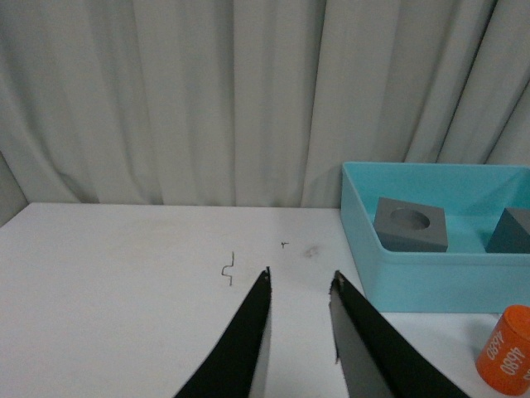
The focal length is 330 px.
Is the gray cube at pixel column 406, row 225 to the gripper's left or to its right? Answer in JSON. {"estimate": "right"}
Is the blue box at pixel column 462, row 279 to the gripper's left or to its right? Answer in JSON. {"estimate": "right"}
how far do I still have to push forward to be even with the blue box at pixel column 462, row 279
[meters] Answer in JSON. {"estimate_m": 0.199}
I'm the arm. In my wrist camera, how far is the blue box at pixel column 462, row 279 above or below where I'm pointing, in meters? Answer in JSON. Count down as positive. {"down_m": 0.189}
Does the TCP fall short of the gray cube at pixel column 406, row 225 after 0.4 meters along its heading? Answer in JSON. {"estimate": false}
